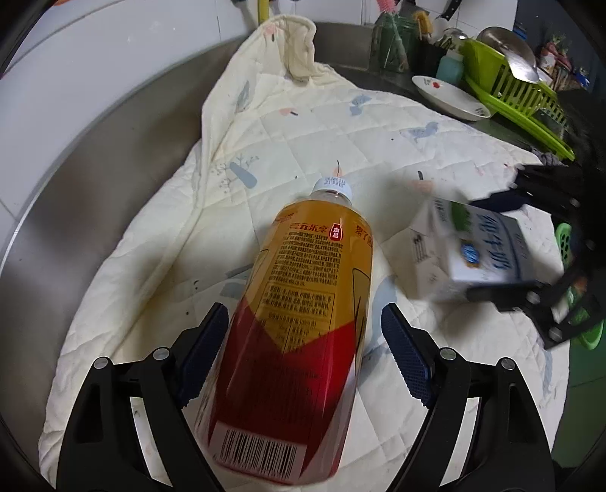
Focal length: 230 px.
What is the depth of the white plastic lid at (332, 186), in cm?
16.2
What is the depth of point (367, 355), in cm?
13.6
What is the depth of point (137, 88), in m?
0.139
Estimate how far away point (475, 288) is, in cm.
11.5
